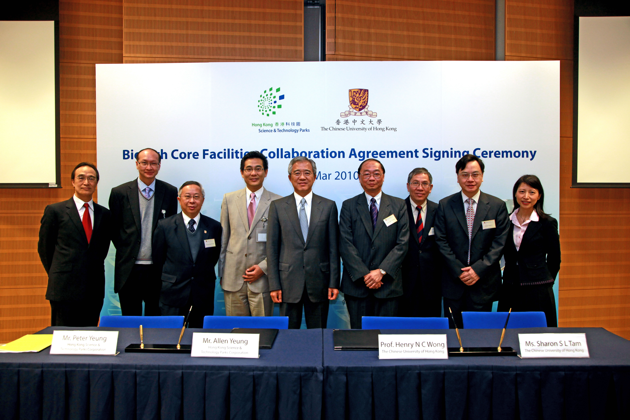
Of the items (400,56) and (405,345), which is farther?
(400,56)

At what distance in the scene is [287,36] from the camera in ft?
13.1

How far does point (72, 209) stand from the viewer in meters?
2.94

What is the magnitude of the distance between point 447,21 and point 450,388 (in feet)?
13.1

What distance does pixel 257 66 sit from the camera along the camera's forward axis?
3727 mm

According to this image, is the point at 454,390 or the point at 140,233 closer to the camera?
the point at 454,390

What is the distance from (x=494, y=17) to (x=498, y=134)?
4.93 ft

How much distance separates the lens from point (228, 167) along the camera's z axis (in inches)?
147

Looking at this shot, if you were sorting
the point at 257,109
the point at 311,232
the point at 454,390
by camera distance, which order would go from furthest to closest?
1. the point at 257,109
2. the point at 311,232
3. the point at 454,390

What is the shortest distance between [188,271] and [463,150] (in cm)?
290

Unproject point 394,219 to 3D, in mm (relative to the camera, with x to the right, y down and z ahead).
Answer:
(643, 75, 2934)

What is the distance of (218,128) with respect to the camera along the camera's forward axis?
3.72 meters

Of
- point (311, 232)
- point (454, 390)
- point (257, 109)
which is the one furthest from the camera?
point (257, 109)

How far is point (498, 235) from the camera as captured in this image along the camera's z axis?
117 inches

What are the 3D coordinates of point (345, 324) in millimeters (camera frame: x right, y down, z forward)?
(322, 1221, 3885)

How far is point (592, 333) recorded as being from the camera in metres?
1.91

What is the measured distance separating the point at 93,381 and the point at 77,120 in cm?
338

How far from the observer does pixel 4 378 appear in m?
1.53

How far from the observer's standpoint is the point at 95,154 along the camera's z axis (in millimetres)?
3977

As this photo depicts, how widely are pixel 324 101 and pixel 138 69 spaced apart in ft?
6.31

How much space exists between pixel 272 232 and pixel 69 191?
2.62 m

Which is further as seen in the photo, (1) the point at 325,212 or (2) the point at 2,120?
(2) the point at 2,120

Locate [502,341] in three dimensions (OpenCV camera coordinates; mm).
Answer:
(900, 631, 1745)
